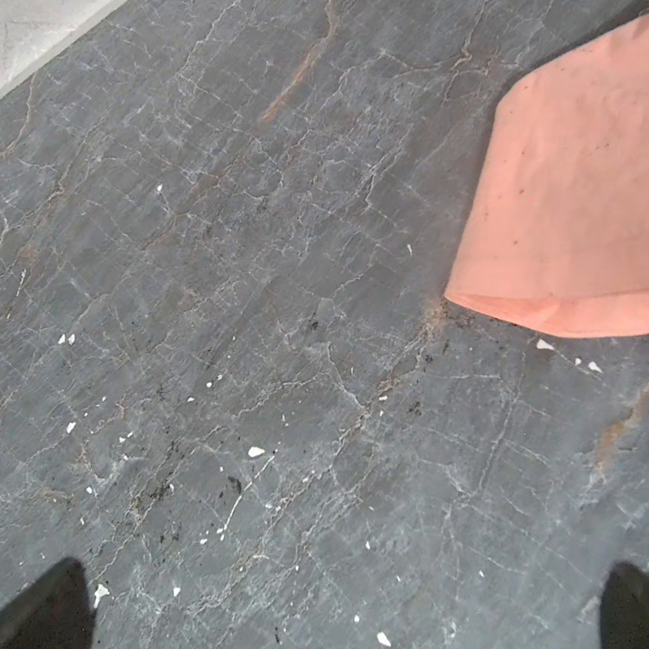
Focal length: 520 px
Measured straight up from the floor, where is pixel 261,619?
It's 0 cm up.
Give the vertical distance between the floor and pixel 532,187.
Its height is 2 cm.
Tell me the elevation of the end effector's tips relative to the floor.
The tips are 17 cm up.
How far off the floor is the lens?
It's 27 cm up.
